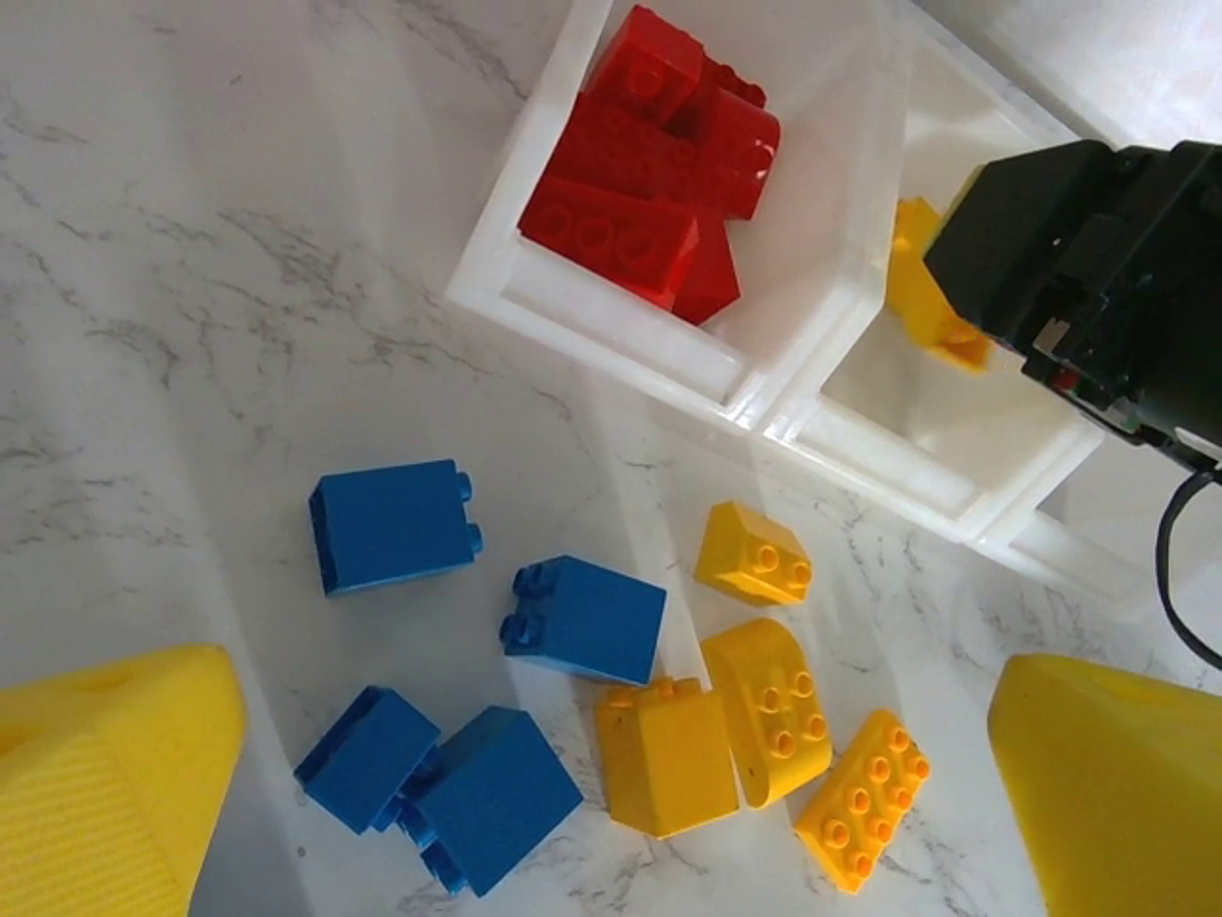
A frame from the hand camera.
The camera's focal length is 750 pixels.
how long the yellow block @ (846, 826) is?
close to 6.2 cm
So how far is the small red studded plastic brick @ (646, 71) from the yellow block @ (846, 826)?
Close to 29.5 cm.
